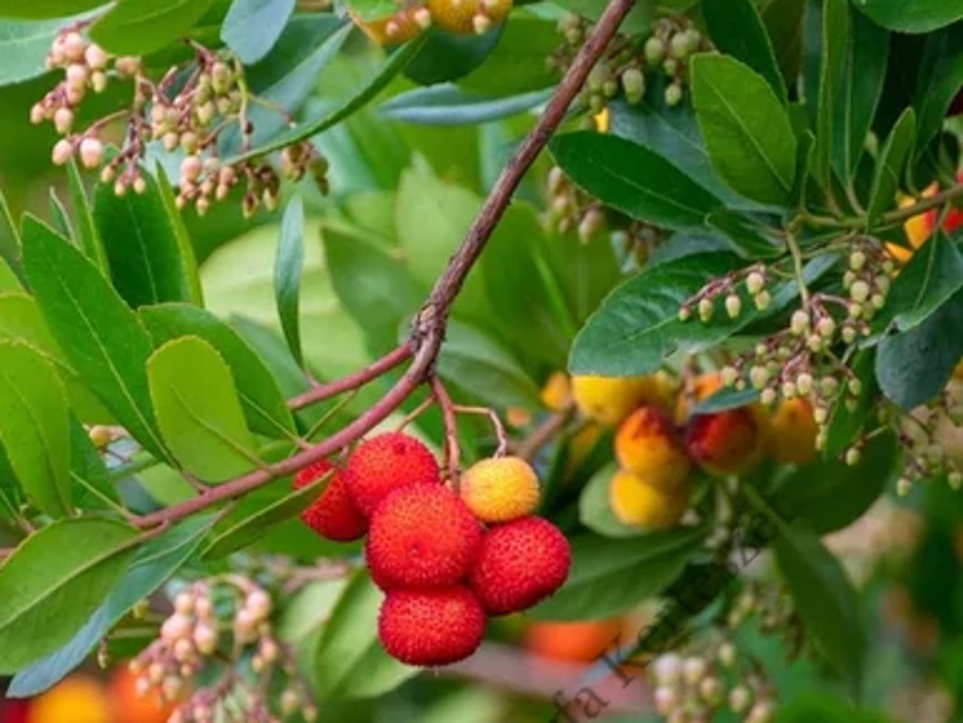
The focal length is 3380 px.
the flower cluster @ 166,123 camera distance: 62 centimetres
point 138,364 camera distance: 61 centimetres
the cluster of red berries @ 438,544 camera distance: 58 centimetres
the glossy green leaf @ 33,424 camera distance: 59 centimetres
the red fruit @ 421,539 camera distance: 58 centimetres
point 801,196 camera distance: 63 centimetres
